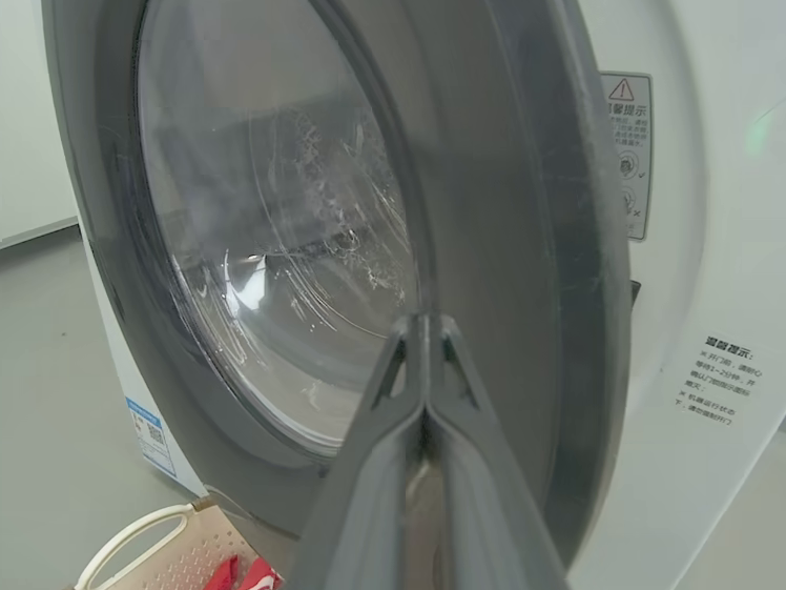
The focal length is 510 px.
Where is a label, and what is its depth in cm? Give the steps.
Pixel: (627, 87)
Endpoints: (625, 72), (648, 210)
Size in the image = √((648 - 625)² + (210 - 72)²) = 140 px
True size ≈ 6.6 cm
Depth = focal length · true size / size in the image = 510 · 6.6 / 140 = 24.0 cm
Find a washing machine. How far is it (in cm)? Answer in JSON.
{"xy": [590, 145], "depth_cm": 13.3}
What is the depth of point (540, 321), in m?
0.156
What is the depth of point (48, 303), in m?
1.003
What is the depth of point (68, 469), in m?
0.683
